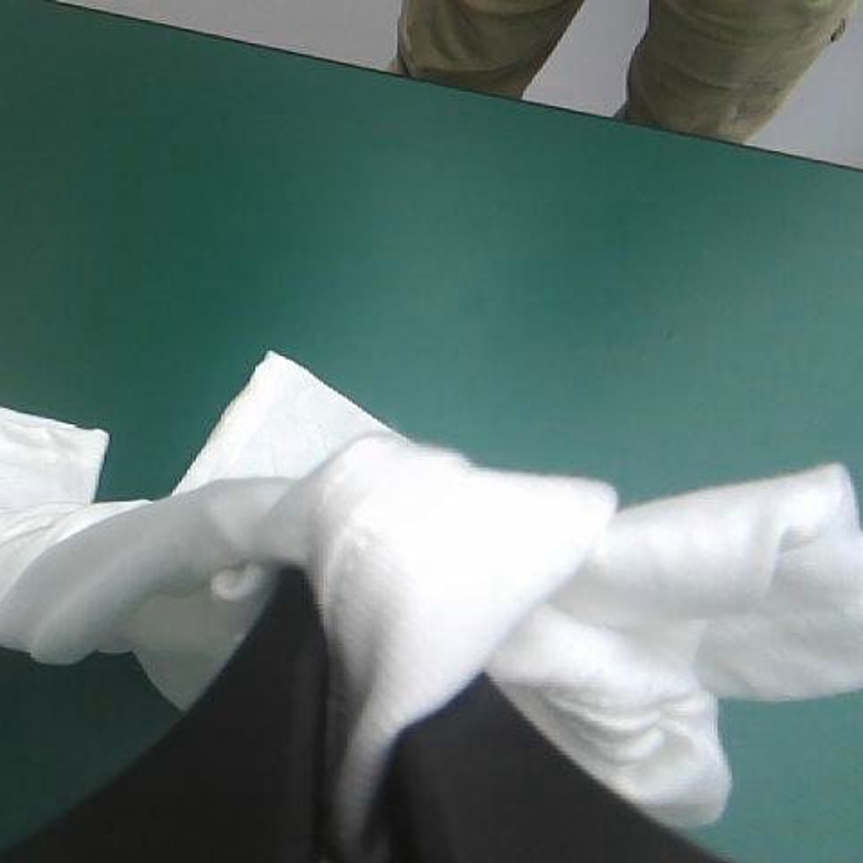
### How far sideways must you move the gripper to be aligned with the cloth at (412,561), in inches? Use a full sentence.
The left/right gap between the gripper fingers and the cloth at (412,561) measures 0.3 in right.

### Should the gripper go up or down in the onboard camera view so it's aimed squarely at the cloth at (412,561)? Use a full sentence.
Judging by the wrist camera, the tool tip reaches alignment with the cloth at (412,561) by moving up.

